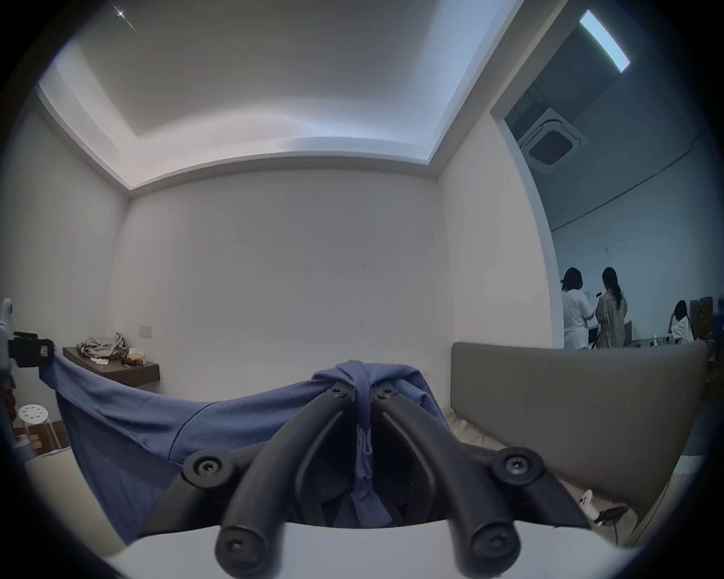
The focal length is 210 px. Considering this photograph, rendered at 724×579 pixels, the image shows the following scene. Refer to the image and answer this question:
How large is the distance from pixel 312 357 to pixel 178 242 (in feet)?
4.780

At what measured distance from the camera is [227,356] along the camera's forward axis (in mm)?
1255

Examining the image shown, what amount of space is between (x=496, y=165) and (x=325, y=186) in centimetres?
122.6

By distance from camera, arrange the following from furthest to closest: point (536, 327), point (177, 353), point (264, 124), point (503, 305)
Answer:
point (264, 124) → point (177, 353) → point (503, 305) → point (536, 327)

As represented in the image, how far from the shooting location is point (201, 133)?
1.258 m

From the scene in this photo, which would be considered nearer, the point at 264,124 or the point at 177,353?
the point at 177,353

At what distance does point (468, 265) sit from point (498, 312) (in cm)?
41.5

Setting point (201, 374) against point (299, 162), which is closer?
point (201, 374)

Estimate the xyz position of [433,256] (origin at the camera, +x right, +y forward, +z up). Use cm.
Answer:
(54.5, 155.2, 25.1)

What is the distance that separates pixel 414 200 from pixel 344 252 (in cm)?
74.0

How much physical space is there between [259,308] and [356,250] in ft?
2.574

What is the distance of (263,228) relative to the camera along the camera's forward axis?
4.692 ft

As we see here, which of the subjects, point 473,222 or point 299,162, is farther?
point 299,162

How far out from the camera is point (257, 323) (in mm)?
1321

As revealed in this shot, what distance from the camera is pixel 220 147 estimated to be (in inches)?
56.53

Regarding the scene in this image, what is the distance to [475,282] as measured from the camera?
123.8 cm

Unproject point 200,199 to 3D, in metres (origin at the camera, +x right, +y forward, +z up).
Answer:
(-1.396, 1.404, 0.786)

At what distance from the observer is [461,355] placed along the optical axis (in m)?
1.262

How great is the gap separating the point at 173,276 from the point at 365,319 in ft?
5.105

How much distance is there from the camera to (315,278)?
142.1 cm

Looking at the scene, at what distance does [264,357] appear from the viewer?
129.0 centimetres

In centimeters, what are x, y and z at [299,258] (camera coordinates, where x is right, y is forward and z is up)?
(-43.0, 142.8, 21.8)

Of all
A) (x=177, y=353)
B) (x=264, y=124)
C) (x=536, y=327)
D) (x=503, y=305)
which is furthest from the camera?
(x=264, y=124)
